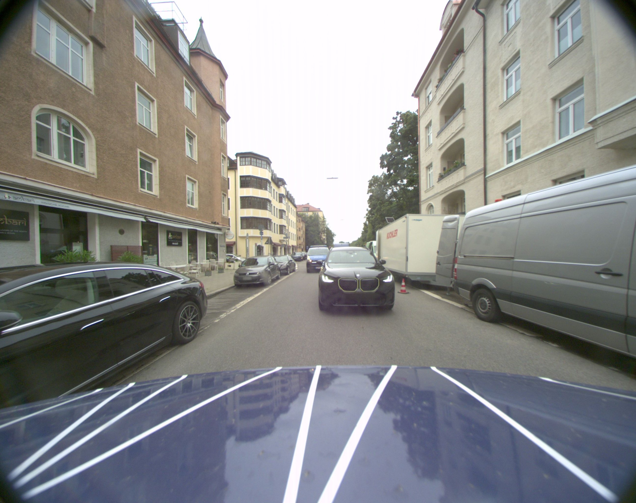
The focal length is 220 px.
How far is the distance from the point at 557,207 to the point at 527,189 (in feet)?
34.0

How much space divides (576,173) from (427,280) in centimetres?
741

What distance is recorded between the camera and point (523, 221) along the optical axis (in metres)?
4.00

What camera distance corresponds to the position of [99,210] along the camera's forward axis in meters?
9.30

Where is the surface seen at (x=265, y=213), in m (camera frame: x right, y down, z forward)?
(-8.65, -6.52, 35.92)

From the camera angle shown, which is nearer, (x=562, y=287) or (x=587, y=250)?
(x=587, y=250)

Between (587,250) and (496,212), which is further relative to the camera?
(496,212)

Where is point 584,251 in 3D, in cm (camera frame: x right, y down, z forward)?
(351, -3, 296)

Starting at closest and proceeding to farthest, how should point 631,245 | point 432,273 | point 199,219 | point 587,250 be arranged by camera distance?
point 631,245 → point 587,250 → point 432,273 → point 199,219

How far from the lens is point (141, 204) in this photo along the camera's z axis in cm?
1149

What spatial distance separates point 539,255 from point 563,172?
9.44 metres

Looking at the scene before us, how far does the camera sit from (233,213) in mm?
35086

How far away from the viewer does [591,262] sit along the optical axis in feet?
9.43

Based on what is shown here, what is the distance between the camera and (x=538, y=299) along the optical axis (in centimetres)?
354

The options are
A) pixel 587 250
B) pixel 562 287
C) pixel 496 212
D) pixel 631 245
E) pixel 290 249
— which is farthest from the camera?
pixel 290 249

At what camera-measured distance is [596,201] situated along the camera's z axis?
2.95 m

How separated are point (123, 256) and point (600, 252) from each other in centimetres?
1466

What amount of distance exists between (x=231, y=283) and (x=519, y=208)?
12223mm

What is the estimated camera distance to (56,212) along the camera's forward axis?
754 cm

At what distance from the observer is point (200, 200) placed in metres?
16.8

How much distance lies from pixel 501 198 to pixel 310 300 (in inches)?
501

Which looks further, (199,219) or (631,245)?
(199,219)

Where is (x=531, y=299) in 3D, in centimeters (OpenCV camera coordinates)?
(350, 74, 368)
